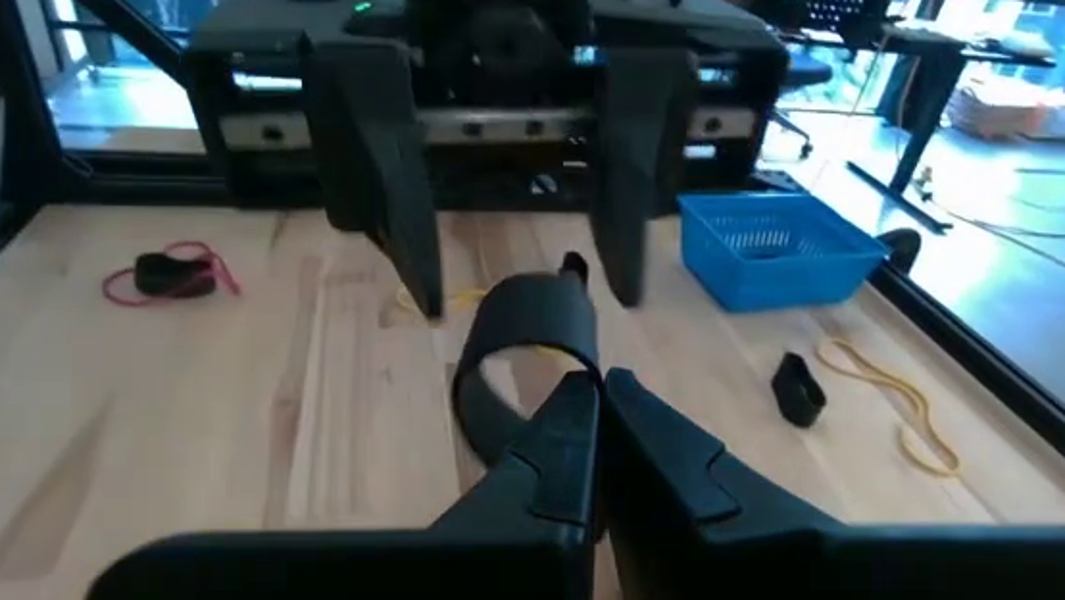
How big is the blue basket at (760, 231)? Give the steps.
Actual size ≈ 16.7 cm
Edge pixels: (681, 252), (887, 252)
Size in the image = 887 − 681 = 206 px
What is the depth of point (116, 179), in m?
0.535
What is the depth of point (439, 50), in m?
0.190
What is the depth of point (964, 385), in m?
0.472
